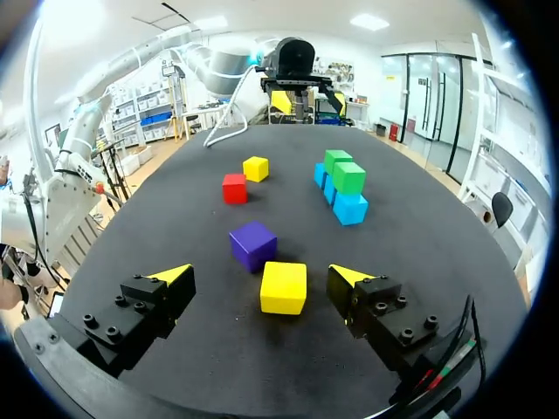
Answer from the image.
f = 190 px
which direction does the red cube at pixel [233, 183] need to be dragged to reach the green cube at pixel [348, 175], right or left? -> Right.
From the camera's view, to reach the green cube at pixel [348, 175], which way must the purple cube at pixel [253, 242] travel horizontally? -> Right.
Is the measured width of the red cube at pixel [233, 183] below 5.3 cm? Yes or no? -> Yes.
To reach the yellow cube at pixel [284, 279] in this image, which way should the red cube at pixel [233, 183] go vertically? -> Down.
Is the green cube at pixel [348, 175] supposed to come closer to the camera or go farther from the camera to get to the yellow cube at pixel [284, 279]? -> Closer.
For the green cube at pixel [348, 175] to reach the yellow cube at pixel [284, 279], which vertical direction in the image does it need to move? -> Down.
